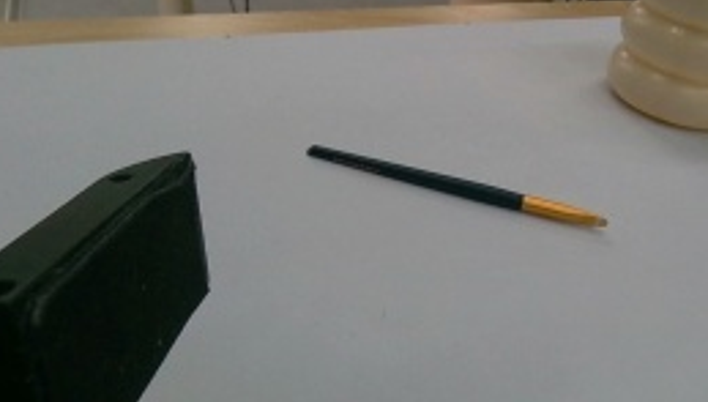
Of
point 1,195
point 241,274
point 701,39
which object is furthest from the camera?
point 701,39

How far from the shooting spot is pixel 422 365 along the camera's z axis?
0.20m

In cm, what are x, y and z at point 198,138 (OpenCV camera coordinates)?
(-7.5, -3.1, 30.1)

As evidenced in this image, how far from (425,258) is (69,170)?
157mm

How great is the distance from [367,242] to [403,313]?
1.61 inches

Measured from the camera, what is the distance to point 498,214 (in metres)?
0.27

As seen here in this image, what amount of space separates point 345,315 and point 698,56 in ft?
0.90

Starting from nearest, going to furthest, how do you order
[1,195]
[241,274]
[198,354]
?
[198,354]
[241,274]
[1,195]

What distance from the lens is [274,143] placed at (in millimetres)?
305

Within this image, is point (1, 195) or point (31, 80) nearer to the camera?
point (1, 195)

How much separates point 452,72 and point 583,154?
0.12 metres

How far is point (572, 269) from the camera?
0.24 meters

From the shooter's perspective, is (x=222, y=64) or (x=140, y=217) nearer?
(x=140, y=217)

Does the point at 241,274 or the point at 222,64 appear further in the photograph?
the point at 222,64

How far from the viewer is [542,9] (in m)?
0.61

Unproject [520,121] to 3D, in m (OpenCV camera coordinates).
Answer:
(0.102, -0.048, 0.350)

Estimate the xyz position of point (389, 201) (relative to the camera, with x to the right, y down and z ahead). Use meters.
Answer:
(0.017, 0.000, 0.272)

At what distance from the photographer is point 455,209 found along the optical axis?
0.27 metres

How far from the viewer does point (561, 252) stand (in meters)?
0.25

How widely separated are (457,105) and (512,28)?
6.94 inches

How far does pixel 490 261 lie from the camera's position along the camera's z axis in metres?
0.24

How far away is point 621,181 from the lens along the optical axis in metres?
0.30

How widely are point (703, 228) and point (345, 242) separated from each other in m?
0.18
